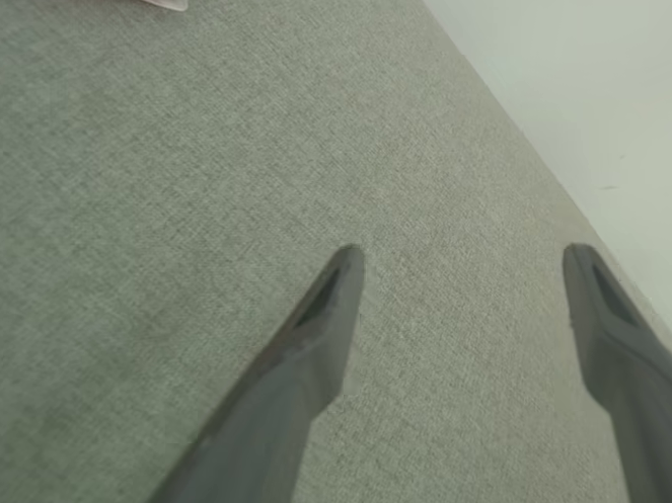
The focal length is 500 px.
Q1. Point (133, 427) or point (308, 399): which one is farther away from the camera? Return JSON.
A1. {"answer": "point (133, 427)"}

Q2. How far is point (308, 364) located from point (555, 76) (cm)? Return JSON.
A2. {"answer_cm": 59.1}

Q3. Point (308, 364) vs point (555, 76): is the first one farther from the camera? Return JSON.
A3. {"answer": false}

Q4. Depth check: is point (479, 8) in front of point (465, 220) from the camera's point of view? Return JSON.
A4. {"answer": false}

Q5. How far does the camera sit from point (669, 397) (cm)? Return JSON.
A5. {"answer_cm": 6.0}

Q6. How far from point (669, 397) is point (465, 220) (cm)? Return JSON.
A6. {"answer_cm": 20.8}

